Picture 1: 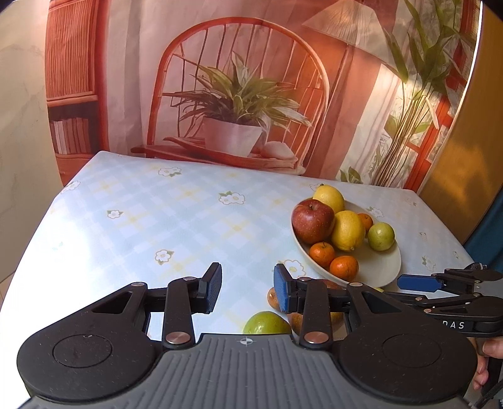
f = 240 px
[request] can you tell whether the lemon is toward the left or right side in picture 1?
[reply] right
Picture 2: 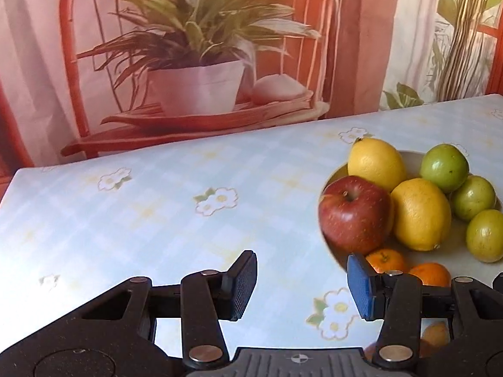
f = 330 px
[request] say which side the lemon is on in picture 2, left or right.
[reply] right
